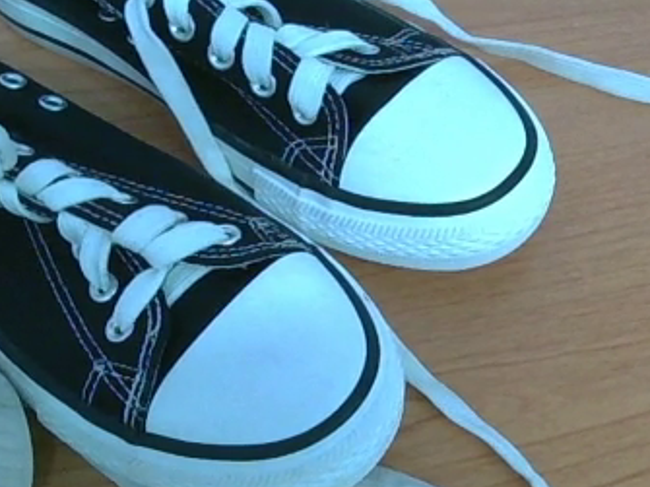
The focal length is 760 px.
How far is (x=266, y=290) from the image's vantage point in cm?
21.4

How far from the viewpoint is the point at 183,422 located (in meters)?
0.20

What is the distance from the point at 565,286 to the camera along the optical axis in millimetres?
255

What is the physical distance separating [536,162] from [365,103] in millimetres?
56

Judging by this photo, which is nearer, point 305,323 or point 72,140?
point 305,323

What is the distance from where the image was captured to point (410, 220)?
23.0 centimetres

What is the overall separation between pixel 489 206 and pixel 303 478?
9.6 cm

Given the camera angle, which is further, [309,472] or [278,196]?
[278,196]

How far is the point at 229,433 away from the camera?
0.645 ft

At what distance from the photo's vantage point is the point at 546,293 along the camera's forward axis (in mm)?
253

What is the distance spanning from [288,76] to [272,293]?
7.2cm

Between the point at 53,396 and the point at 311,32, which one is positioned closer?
the point at 53,396

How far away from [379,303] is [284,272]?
0.160 feet

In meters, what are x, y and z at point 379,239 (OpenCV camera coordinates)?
(0.017, -0.001, 0.236)

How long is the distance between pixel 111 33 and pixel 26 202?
0.264ft

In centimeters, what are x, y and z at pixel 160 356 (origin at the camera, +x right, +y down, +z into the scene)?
(-4.4, 3.1, 20.6)

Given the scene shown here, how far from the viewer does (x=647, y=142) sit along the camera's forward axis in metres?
0.28

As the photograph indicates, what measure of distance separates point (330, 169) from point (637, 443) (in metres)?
0.13

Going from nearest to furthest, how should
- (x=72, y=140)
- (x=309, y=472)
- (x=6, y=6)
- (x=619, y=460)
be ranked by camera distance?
(x=309, y=472) < (x=619, y=460) < (x=72, y=140) < (x=6, y=6)

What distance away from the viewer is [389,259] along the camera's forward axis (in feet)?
0.79

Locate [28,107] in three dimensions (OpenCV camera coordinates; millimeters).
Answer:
(-96, -44, 253)

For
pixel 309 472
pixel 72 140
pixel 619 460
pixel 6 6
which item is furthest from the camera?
pixel 6 6

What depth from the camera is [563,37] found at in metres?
0.31
